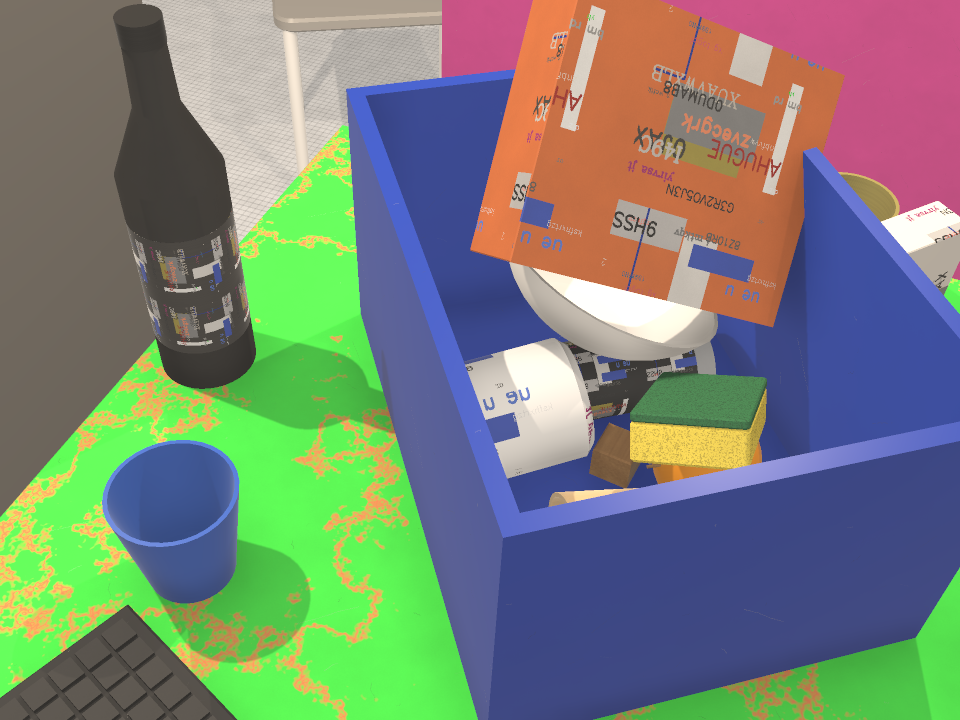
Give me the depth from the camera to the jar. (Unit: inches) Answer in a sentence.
The estimated depth of the jar from the camera is 27.6 inches.
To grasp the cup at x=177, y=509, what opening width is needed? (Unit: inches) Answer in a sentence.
The cup at x=177, y=509 measures 3.1 inches across.
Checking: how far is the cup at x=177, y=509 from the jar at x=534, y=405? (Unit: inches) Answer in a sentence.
The cup at x=177, y=509 and the jar at x=534, y=405 sit about 10.2 inches from each other.
